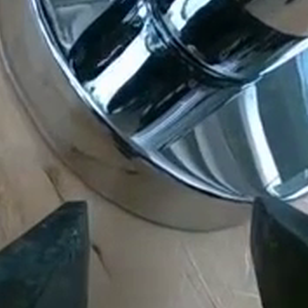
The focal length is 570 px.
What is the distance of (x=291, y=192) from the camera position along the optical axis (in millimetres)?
130

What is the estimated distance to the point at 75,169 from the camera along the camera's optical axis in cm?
11.8

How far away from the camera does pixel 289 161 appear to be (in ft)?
0.44

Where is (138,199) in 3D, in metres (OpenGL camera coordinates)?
(-0.003, -0.009, -0.119)

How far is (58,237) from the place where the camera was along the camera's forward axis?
0.08 metres

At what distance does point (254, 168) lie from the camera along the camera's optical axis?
126mm

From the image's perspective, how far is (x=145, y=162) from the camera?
11.2 cm

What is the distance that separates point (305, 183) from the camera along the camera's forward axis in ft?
0.44

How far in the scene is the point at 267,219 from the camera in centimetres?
10.1

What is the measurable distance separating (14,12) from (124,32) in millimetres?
25

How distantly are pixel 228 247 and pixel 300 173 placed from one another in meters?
0.02

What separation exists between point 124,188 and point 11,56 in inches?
1.46

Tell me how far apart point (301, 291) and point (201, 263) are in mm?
42

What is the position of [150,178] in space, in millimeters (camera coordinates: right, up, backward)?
(-1, -5, -114)

